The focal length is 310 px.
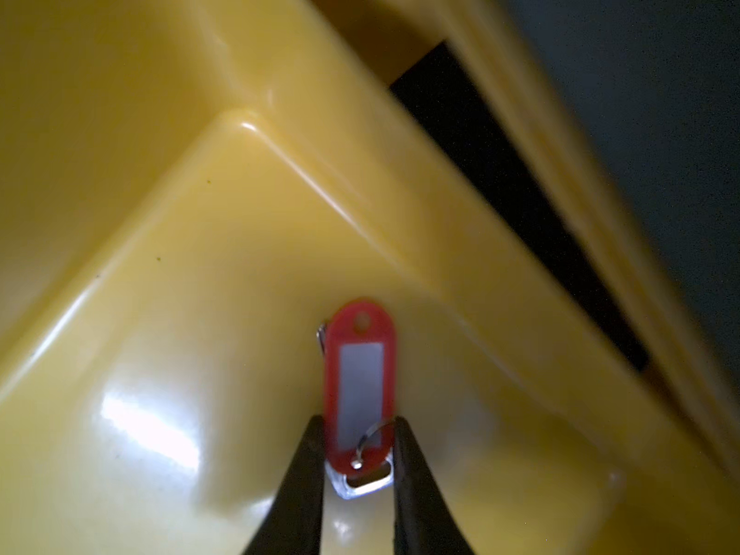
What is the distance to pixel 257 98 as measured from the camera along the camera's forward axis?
0.08m

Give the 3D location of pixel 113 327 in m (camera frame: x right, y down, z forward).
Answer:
(-0.071, 0.013, 0.080)

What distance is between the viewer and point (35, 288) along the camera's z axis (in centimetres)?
7.0

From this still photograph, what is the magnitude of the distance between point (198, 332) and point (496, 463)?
10.4 cm

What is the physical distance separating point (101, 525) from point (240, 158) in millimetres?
103

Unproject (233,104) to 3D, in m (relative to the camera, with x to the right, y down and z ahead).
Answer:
(-0.037, -0.044, 0.080)

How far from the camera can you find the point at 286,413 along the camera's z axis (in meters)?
0.09

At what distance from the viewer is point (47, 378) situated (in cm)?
7.7

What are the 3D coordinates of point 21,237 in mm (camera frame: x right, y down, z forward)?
(-77, -8, 62)

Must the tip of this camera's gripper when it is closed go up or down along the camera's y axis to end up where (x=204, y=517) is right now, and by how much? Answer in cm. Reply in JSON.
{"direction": "down", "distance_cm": 1.9}

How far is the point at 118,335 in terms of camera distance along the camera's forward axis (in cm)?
8.1

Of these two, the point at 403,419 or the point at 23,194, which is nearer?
the point at 23,194

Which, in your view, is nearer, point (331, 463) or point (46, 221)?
point (46, 221)

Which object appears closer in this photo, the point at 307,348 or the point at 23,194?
the point at 23,194

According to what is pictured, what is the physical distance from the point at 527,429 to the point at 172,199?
5.21 inches

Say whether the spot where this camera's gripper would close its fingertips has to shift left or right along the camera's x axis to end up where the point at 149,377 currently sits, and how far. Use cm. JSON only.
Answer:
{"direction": "left", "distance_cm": 5.5}

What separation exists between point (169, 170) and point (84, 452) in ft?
0.25

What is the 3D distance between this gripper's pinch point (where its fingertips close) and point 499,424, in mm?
53

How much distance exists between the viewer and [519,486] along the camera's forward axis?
0.373 ft

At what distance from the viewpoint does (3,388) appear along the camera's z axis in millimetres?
74

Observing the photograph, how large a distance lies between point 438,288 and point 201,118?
0.08 meters

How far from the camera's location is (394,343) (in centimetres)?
9.5

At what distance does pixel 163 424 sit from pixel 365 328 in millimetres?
63

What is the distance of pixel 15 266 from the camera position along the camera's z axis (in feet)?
0.21

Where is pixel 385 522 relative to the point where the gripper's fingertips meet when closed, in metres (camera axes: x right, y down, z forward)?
(0.012, 0.026, 0.007)
